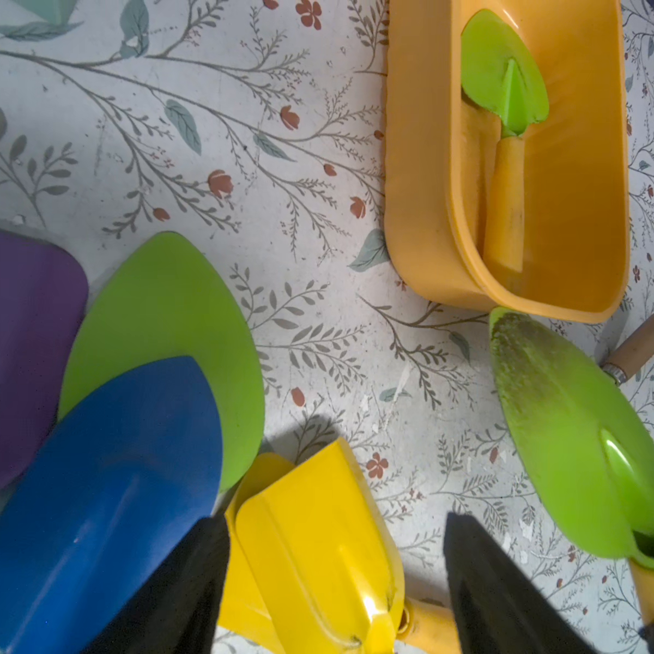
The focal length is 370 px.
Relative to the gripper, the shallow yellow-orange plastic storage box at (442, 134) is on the right.
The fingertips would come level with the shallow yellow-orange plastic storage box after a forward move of 11.8 cm.
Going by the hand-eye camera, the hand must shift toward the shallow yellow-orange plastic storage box up.
